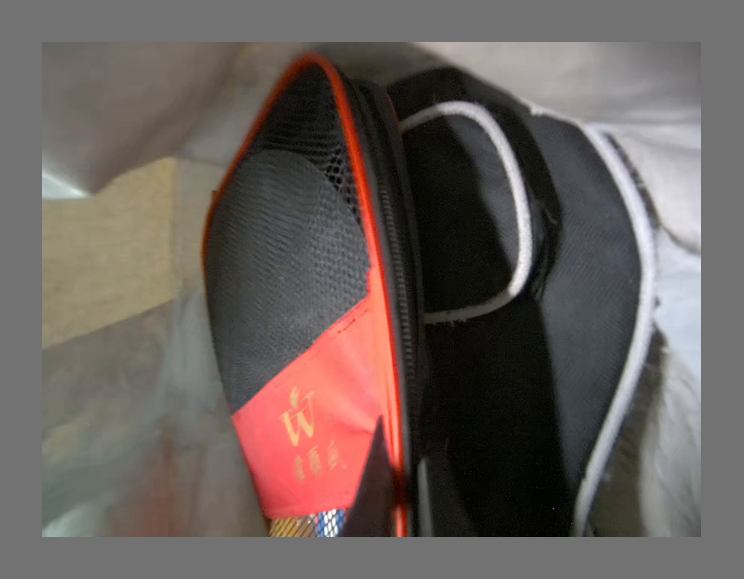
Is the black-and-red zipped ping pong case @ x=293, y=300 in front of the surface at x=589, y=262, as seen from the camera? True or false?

false

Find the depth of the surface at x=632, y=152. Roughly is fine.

Roughly 3 in.

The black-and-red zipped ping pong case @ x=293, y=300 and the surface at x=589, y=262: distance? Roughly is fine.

Straight line: 4 in.

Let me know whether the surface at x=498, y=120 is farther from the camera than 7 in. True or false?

false

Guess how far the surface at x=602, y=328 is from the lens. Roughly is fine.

4 in, roughly.

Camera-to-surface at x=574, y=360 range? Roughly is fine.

Approximately 4 in.

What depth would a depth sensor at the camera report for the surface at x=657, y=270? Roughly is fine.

3 in, roughly.

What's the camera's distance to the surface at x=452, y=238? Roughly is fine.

4 in.

